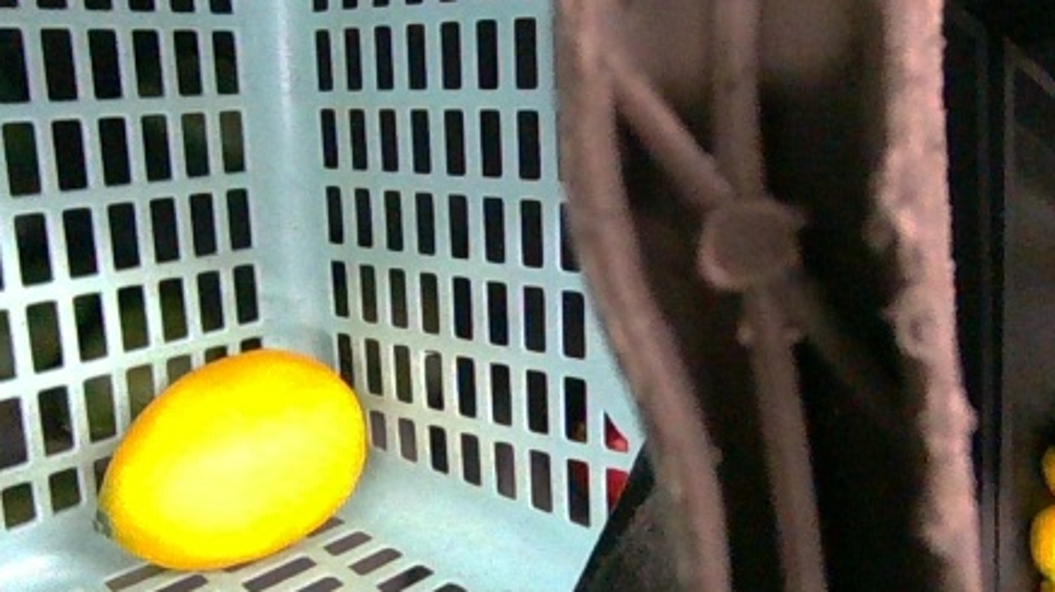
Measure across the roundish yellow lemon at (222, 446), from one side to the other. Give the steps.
Actual size: about 6.3 cm
Opposite edges: (186, 374), (275, 551)
Size in the image = sqrt((275 - 186)^2 + (551 - 374)^2) = 198 px
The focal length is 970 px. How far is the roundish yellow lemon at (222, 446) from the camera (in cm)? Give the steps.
Depth = focal length * actual size / size in the image = 970 * 6.3 / 198 = 30.9 cm
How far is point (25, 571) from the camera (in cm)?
28.9
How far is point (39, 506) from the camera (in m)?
0.29
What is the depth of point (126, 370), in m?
0.31
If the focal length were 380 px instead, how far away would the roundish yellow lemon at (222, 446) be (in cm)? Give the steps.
Depth = focal length * actual size / size in the image = 380 * 6.3 / 198 = 12.1 cm
